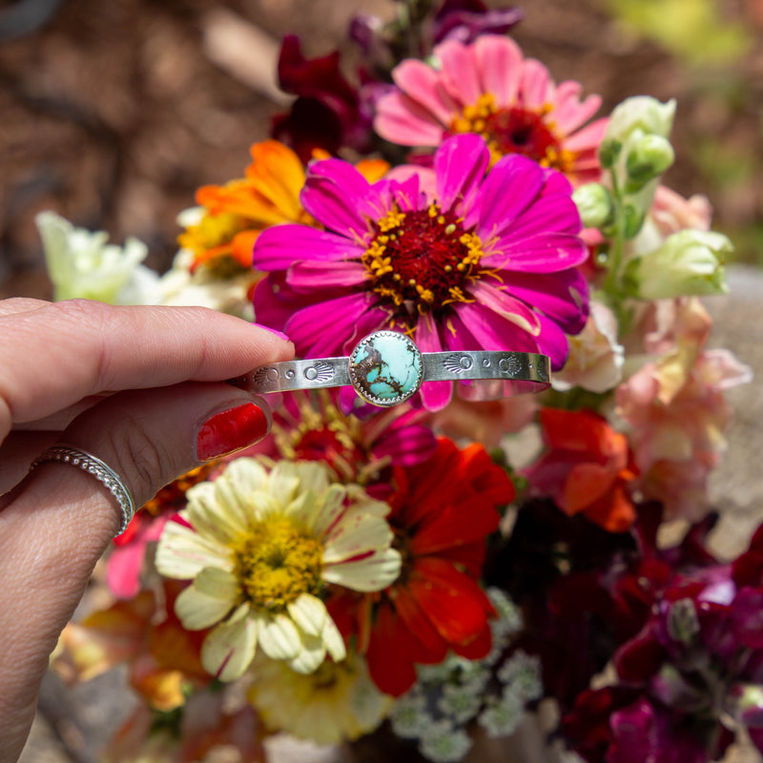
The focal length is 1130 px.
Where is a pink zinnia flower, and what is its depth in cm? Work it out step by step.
Position in the image: (430, 260)
Edge pixels: (258, 269), (585, 252)
Size in the image = √((585 - 258)² + (269 - 252)²) = 327 px
Real size ≈ 7.3 cm
Depth = focal length · real size / size in the image = 1130 · 7.3 / 327 = 25.2 cm
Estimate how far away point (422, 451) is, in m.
0.260
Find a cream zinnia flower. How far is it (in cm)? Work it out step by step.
Position in the image: (273, 561)
Edge pixels: (179, 616), (380, 502)
Size in the image = √((380 - 179)² + (616 - 502)²) = 231 px
Real size ≈ 5.3 cm
Depth = focal length · real size / size in the image = 1130 · 5.3 / 231 = 25.9 cm
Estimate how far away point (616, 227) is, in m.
0.269
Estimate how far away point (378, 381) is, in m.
0.234
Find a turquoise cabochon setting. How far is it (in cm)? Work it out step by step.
Position in the image: (386, 368)
Edge pixels: (364, 399), (407, 337)
Size in the image = √((407 - 364)² + (399 - 337)²) = 75 px
Real size ≈ 1.6 cm
Depth = focal length · real size / size in the image = 1130 · 1.6 / 75 = 24.1 cm
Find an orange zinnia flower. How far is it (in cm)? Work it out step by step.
Position in the image: (431, 567)
Edge pixels: (387, 693), (475, 445)
Size in the image = √((475 - 387)² + (693 - 445)²) = 263 px
Real size ≈ 6.2 cm
Depth = focal length · real size / size in the image = 1130 · 6.2 / 263 = 26.6 cm
